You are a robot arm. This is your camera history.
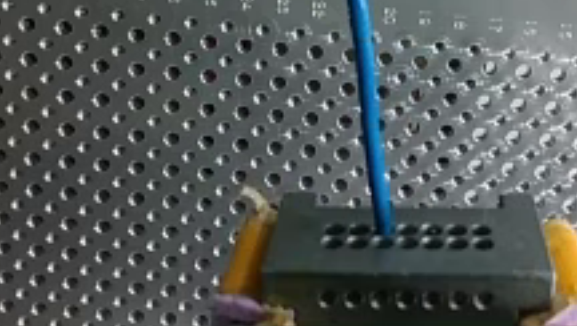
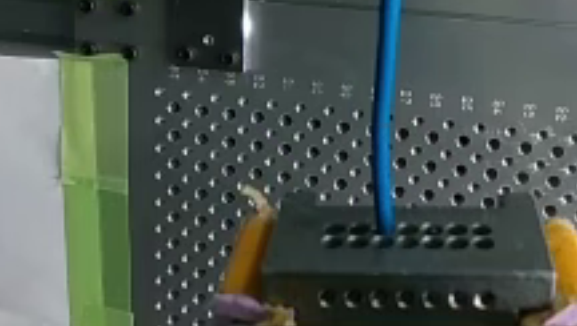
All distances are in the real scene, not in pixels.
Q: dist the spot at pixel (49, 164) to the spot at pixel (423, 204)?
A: approx. 27.3 cm
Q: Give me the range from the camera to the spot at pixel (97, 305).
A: approx. 63.3 cm
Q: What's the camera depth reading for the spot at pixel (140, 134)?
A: approx. 58.0 cm
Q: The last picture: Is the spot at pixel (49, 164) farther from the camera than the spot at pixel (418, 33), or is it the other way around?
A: the spot at pixel (49, 164)
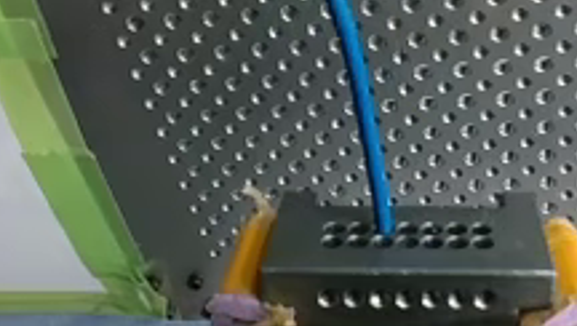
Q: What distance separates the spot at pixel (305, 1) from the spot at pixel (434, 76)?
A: approx. 7.5 cm
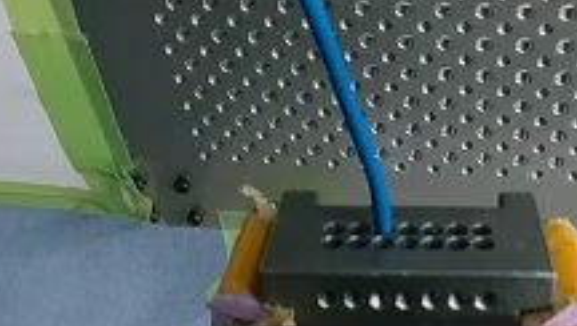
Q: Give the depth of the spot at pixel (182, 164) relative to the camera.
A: approx. 51.3 cm
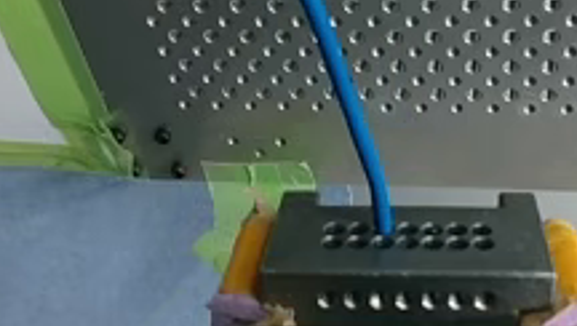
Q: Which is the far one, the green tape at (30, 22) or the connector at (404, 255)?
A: the green tape
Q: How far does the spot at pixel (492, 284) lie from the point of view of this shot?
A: approx. 10.9 cm
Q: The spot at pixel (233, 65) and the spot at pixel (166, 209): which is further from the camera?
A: the spot at pixel (166, 209)
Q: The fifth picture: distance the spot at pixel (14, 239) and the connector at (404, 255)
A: approx. 59.6 cm
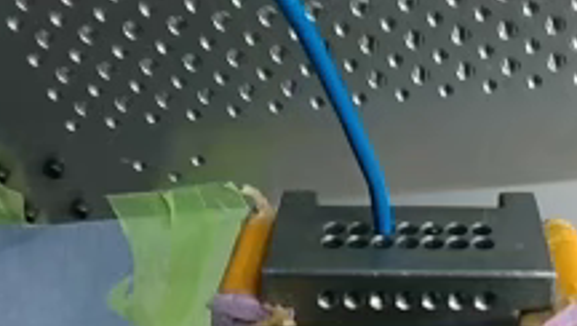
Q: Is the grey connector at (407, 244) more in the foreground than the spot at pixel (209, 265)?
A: yes
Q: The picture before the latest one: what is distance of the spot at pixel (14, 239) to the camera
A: approx. 66.4 cm
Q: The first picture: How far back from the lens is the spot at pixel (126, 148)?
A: approx. 48.9 cm
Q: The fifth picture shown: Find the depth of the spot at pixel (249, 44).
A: approx. 43.9 cm
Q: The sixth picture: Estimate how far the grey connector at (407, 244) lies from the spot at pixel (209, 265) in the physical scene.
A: approx. 33.2 cm
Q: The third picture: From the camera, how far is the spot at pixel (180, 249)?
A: approx. 53.1 cm
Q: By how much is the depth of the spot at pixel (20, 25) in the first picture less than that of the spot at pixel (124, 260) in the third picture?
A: 8.0 cm
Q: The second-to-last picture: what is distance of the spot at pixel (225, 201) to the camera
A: approx. 54.2 cm
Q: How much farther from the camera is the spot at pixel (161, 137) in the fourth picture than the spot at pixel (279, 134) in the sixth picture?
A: 10.8 cm
